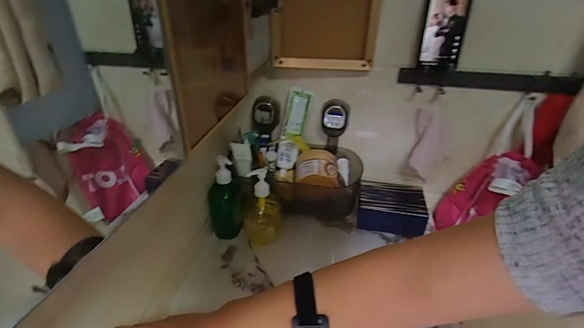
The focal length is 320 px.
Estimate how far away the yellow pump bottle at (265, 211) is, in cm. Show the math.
Opposite edges: (266, 167), (260, 245)
Real size ~ 17.1 cm
Size in the image = sqrt((266 - 260)**2 + (245 - 167)**2) = 78 px
Depth = focal length * real size / size in the image = 320 * 17.1 / 78 = 70.2 cm
